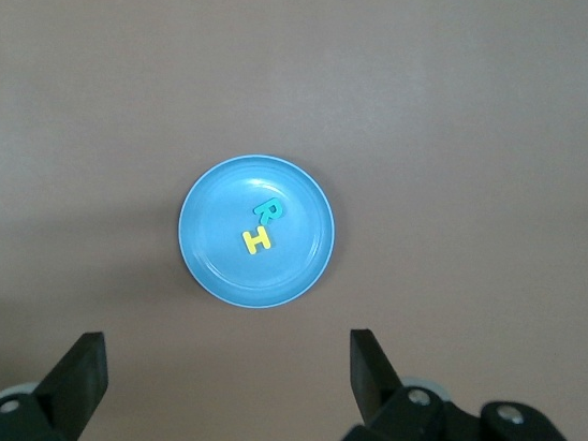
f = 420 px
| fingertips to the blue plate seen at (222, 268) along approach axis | 37.6 cm |
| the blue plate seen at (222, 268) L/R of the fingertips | left |
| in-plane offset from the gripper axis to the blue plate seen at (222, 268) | 3.0 cm left; 9.4 cm down |
